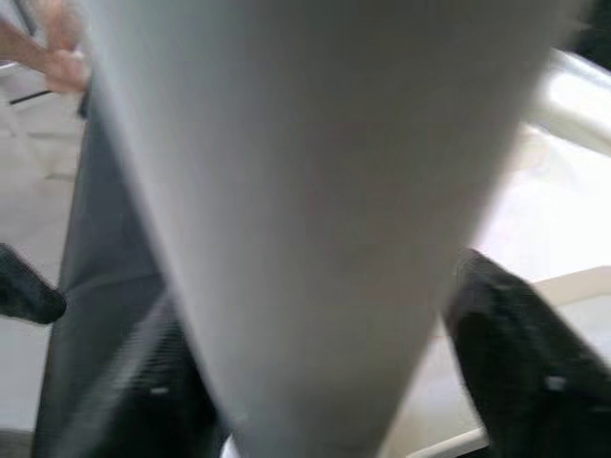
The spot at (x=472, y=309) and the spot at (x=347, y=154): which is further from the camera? the spot at (x=472, y=309)
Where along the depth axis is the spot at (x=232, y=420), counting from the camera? around 6.5 centimeters
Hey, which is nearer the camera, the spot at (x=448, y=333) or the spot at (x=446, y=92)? the spot at (x=446, y=92)
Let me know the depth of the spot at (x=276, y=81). around 4.0 centimeters
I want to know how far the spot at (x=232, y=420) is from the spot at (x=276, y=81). around 5.5 centimeters
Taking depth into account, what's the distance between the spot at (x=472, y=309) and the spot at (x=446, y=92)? around 4.6 centimeters
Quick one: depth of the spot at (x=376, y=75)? around 3.9 centimeters
